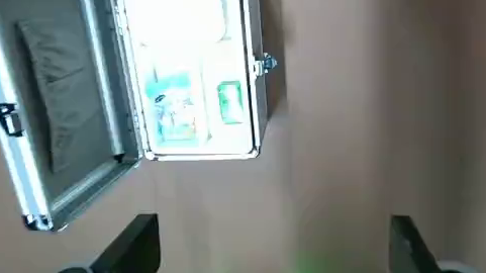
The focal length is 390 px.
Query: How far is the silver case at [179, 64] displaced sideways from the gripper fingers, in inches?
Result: 6.1 left
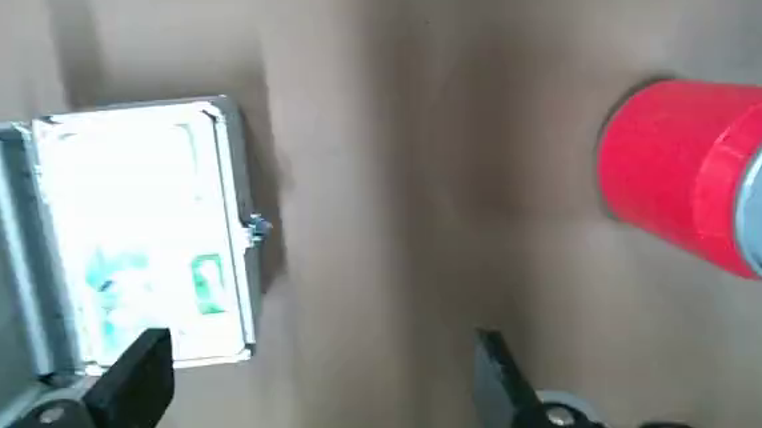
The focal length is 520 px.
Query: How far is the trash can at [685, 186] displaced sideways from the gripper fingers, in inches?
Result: 12.1 right
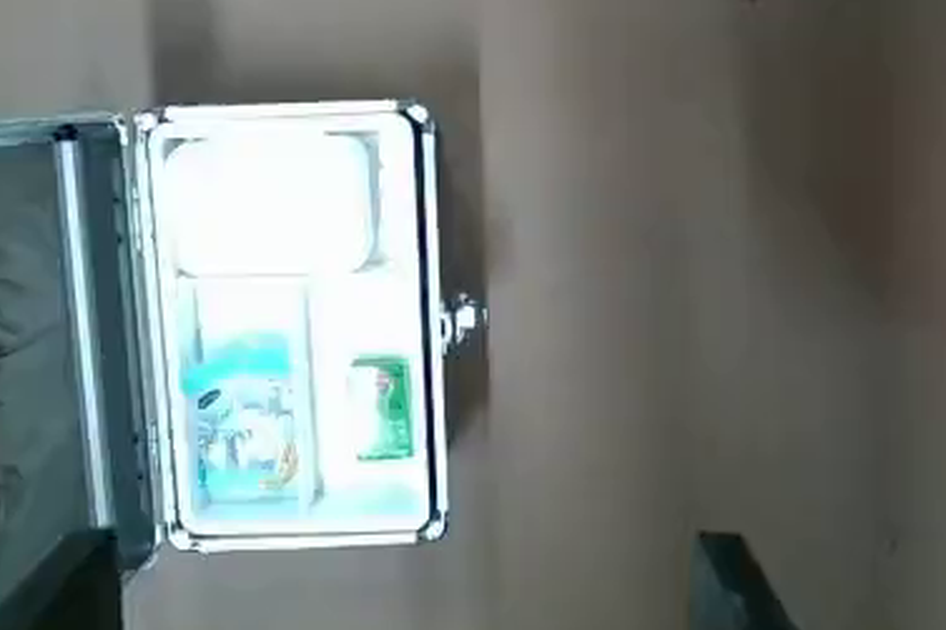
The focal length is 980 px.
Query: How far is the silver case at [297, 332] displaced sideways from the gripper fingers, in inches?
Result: 3.7 left
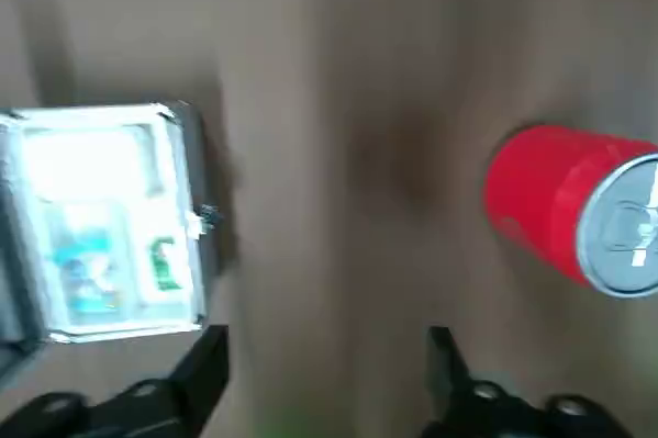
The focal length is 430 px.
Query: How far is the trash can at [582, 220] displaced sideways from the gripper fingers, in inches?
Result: 9.7 right
